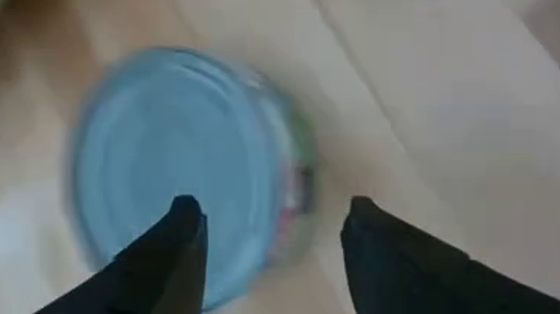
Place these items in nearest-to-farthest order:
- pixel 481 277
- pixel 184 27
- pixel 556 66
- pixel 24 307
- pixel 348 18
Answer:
1. pixel 481 277
2. pixel 556 66
3. pixel 348 18
4. pixel 184 27
5. pixel 24 307

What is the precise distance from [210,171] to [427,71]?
0.072 m

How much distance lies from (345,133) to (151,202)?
67 millimetres

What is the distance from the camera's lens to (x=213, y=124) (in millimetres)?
144

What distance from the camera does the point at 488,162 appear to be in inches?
5.65

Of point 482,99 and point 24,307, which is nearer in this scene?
point 482,99

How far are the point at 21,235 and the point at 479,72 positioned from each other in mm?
218

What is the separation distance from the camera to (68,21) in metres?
0.216

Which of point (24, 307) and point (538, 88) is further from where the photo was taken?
point (24, 307)

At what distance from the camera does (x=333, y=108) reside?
0.163 m

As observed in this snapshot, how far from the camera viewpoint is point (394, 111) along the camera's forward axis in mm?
154

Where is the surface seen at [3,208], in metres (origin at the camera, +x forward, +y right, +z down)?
(0.240, -0.145, 0.027)

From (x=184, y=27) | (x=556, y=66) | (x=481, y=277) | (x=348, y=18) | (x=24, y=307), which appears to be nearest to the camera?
(x=481, y=277)

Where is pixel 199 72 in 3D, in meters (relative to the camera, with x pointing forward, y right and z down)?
(0.144, -0.024, -0.026)

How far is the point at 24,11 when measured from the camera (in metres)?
0.229

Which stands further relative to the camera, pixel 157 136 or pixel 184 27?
pixel 184 27

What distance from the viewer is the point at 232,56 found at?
17.8 centimetres

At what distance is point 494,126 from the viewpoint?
0.468 feet

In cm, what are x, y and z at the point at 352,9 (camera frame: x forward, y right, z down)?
(15.9, 2.3, -4.8)

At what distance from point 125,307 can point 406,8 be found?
126 millimetres

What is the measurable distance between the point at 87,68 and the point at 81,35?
0.63 inches

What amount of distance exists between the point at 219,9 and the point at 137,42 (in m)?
0.042

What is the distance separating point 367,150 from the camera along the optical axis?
0.158 metres
